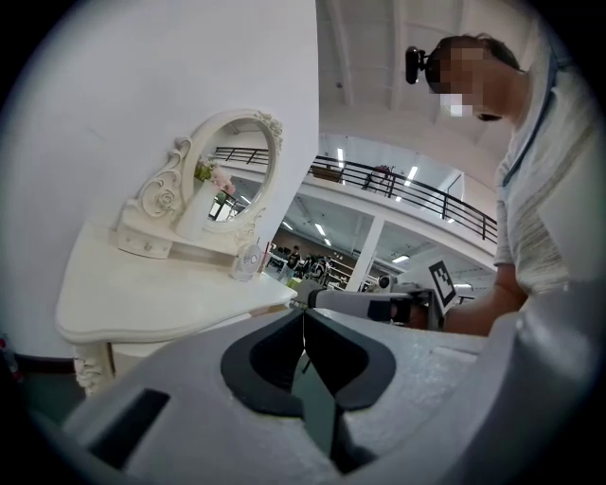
(1) Hey, which is nearer the camera, the spot at pixel (362, 129) or the spot at pixel (242, 328)?
Solution: The spot at pixel (242, 328).
(2) how much behind the spot at pixel (185, 182) is the spot at pixel (418, 127)
Solution: 2.35 metres.
(3) What's the depth to the spot at pixel (395, 181)?
Solution: 3.00 metres.
(4) Which is nearer to us in this shot, the spot at pixel (365, 297) or the spot at pixel (357, 190)?
Solution: The spot at pixel (365, 297).
